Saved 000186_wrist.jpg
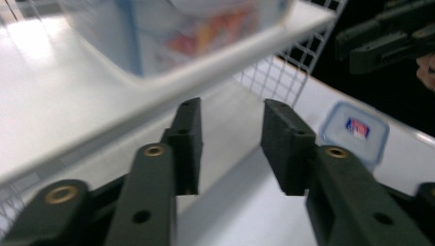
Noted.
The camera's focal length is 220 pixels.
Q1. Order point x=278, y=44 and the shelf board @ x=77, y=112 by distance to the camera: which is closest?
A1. the shelf board @ x=77, y=112

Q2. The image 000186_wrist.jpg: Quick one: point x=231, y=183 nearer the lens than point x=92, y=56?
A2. nope

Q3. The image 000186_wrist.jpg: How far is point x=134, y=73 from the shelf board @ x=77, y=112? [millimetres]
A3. 39 mm

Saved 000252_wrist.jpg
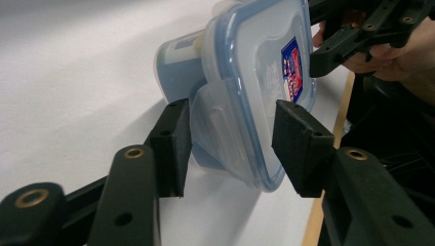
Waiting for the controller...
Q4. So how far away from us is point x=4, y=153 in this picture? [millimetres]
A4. 97 mm

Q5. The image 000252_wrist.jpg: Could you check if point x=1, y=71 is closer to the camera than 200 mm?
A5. yep

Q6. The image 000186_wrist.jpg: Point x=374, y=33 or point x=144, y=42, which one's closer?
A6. point x=144, y=42

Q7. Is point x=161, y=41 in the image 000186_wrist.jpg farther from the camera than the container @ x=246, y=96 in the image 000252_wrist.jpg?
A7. yep

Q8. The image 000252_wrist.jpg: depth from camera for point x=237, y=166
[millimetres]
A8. 111 mm

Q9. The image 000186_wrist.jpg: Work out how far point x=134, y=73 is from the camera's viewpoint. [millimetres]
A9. 137 mm

